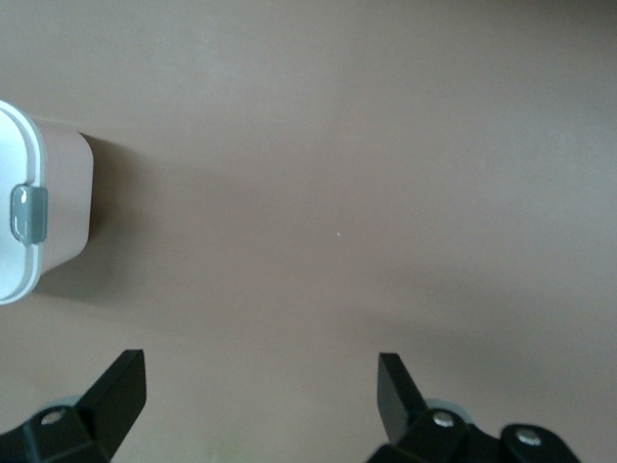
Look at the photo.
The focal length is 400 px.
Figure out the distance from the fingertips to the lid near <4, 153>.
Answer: around 38.7cm
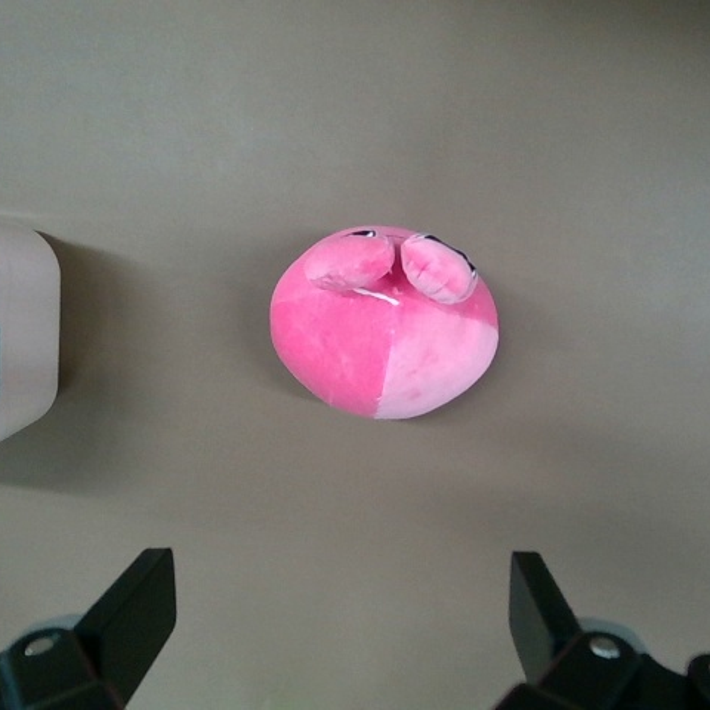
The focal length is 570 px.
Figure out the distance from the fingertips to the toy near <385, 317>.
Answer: around 25.7cm
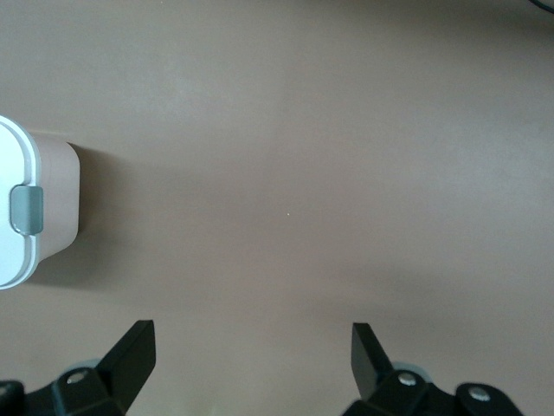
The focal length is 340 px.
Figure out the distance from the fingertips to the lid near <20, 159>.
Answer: around 39.4cm
